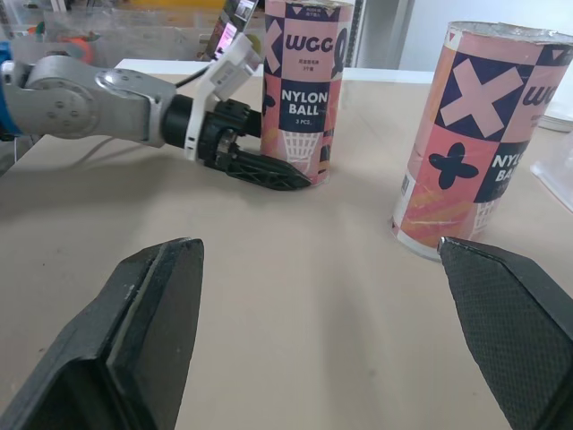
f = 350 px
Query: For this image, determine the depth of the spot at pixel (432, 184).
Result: approx. 22.4 cm
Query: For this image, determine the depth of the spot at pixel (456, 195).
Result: approx. 21.6 cm
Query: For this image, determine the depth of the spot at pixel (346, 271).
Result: approx. 23.1 cm
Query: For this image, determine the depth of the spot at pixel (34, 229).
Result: approx. 24.3 cm
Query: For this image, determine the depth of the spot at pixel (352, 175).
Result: approx. 34.0 cm
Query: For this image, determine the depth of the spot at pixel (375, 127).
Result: approx. 44.8 cm
